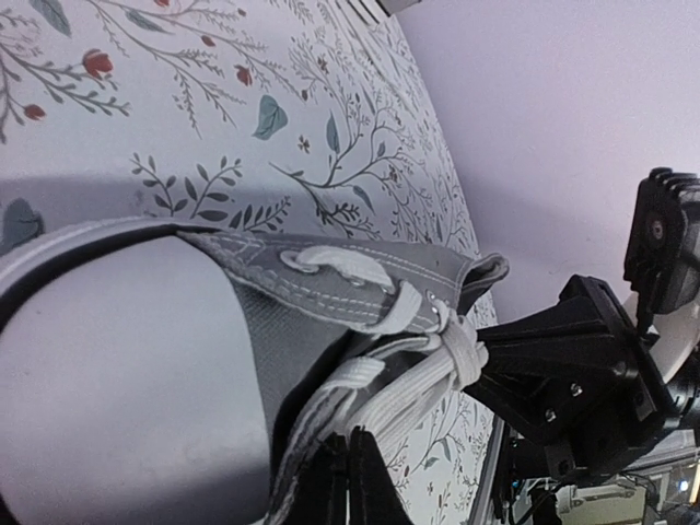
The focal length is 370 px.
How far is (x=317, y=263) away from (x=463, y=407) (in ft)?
0.98

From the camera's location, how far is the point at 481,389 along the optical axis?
15.2 cm

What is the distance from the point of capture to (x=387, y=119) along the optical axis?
12.88 inches

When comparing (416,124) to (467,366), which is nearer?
(467,366)

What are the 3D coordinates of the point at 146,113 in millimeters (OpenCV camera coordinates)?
(-68, -49, 107)

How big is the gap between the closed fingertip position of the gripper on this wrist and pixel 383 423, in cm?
1.2

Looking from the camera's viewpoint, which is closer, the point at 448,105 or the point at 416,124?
the point at 416,124

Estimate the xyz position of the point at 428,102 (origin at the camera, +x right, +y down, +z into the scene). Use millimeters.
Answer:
(124, -236, 526)

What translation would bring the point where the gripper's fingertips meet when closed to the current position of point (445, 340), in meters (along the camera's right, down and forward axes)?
(0.035, -0.022, 0.034)

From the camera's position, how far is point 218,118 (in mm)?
138

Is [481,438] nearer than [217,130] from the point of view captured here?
No

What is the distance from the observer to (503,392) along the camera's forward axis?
0.15 m

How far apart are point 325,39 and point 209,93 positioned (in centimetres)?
15.6

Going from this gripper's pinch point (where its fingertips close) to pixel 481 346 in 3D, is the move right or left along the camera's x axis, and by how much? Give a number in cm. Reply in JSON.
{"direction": "right", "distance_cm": 5.5}

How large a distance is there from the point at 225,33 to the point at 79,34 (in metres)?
0.08

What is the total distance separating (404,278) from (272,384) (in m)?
0.07

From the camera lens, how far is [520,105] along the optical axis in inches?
20.87

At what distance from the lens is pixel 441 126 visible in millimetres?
588

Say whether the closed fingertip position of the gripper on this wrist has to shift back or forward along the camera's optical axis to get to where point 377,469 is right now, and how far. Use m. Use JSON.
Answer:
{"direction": "back", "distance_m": 0.022}

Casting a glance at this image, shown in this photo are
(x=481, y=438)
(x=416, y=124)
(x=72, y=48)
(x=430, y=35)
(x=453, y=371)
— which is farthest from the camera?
(x=430, y=35)

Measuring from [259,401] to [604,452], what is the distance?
0.16 meters

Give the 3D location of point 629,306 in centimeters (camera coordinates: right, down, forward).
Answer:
(15.1, 2.6, 15.9)

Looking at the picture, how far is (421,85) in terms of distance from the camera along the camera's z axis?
51.9 centimetres

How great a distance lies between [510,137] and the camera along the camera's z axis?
54.7cm

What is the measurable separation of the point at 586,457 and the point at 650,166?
0.55 meters

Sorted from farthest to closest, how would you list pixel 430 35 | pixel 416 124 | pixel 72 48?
pixel 430 35, pixel 416 124, pixel 72 48

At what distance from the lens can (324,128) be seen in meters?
0.21
